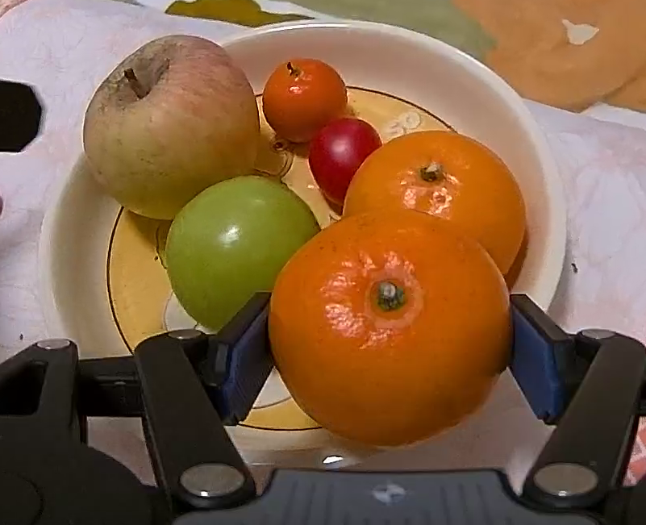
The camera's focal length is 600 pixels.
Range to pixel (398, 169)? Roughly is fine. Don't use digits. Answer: twenty centimetres
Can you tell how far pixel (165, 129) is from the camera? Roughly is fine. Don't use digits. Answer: twenty-one centimetres
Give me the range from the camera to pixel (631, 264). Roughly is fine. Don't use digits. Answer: twenty-two centimetres
